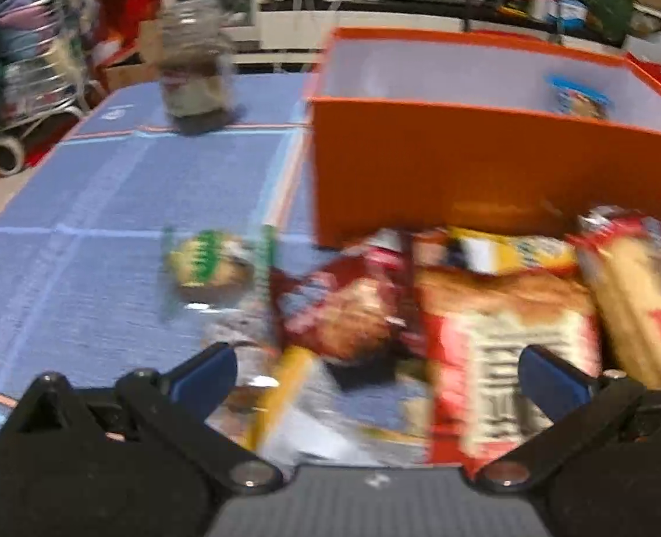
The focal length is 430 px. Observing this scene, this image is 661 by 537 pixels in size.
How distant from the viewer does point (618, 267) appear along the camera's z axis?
6.44 inches

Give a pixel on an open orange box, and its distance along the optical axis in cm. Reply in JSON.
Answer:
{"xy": [514, 170], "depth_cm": 22.9}

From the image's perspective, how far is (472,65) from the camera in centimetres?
34.3

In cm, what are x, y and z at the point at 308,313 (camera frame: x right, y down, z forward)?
(-1.1, 2.2, 20.8)

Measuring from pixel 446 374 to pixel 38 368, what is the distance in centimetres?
24.1

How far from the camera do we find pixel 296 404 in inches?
6.80

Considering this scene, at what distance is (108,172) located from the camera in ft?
1.244

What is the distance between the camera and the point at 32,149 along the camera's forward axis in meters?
1.211

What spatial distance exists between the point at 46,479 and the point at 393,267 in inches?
6.84

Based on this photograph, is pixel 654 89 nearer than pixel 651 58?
Yes

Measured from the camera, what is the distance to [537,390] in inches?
4.74

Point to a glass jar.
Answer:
(194, 68)

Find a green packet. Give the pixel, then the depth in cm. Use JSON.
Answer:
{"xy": [211, 257], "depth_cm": 26.1}

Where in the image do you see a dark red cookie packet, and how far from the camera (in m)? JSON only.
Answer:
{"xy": [345, 309], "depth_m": 0.201}

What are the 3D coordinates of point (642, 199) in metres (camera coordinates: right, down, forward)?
(0.206, -0.044, 0.232)

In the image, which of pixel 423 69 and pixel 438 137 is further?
pixel 423 69

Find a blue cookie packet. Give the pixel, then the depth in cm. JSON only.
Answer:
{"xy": [578, 97], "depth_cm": 32.6}

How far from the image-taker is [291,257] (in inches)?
11.30

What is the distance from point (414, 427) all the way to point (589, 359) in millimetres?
81

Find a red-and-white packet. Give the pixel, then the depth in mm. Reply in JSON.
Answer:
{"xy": [508, 350], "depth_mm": 164}

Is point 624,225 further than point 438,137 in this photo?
No

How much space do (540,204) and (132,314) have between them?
265mm

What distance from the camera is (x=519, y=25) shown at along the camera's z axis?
4.131ft
